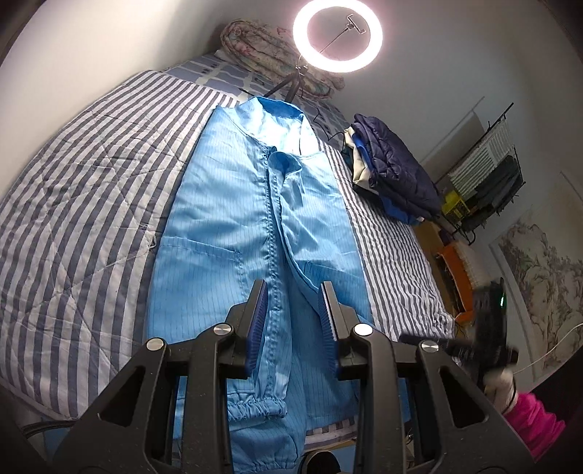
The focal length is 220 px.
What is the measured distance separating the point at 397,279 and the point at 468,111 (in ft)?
7.88

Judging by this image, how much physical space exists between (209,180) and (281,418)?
0.31m

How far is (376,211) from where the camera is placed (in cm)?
61.0

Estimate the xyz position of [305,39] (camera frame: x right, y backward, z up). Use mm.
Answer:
(36, -451, 536)

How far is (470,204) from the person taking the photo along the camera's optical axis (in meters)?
2.04

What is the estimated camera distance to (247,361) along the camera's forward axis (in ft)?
0.22

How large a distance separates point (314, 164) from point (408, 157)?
341 mm

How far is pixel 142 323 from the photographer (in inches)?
6.44

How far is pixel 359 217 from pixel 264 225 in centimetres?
29.0

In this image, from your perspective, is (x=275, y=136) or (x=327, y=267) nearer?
(x=327, y=267)

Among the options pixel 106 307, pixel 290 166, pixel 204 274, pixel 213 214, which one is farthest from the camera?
pixel 290 166

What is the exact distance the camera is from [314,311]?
0.28 meters

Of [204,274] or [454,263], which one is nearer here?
[204,274]

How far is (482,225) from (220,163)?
3575 millimetres

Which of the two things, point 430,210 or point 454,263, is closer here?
point 430,210

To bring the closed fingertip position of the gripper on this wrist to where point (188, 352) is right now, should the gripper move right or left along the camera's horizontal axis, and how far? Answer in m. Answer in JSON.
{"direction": "left", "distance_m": 0.038}

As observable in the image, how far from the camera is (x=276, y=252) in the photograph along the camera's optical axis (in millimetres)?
295

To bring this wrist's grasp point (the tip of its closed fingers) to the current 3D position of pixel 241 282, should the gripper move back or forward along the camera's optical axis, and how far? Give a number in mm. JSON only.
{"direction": "forward", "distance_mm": 110}

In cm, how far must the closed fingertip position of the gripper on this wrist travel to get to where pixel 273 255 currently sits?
16.0

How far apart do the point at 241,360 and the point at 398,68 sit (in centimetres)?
208.1

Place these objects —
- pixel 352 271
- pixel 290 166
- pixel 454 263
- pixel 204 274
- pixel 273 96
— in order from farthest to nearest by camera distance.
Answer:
pixel 454 263, pixel 273 96, pixel 290 166, pixel 352 271, pixel 204 274

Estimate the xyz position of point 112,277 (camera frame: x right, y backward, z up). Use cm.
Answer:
(-17.9, -16.6, -4.4)

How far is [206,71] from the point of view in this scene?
0.65m

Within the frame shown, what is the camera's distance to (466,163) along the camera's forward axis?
1641 millimetres

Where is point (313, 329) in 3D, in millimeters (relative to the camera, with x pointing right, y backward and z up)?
(26, -261, -120)

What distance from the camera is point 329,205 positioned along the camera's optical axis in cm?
44.0

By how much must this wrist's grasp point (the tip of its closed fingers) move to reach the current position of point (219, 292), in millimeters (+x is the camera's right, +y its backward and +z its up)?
(-75, -86, -27)
